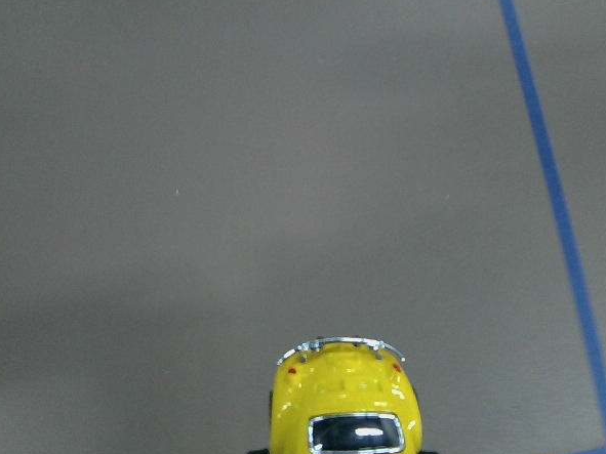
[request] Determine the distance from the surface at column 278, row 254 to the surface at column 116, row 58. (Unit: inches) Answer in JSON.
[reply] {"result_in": 7.9}
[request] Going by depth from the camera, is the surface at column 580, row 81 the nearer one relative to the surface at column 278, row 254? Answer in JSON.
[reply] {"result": false}
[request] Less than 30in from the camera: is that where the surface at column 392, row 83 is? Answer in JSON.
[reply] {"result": true}
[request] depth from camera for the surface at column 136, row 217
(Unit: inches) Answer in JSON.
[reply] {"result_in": 13.6}
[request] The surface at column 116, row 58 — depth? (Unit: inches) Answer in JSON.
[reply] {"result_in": 14.6}
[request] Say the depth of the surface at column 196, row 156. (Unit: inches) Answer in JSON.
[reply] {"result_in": 14.2}
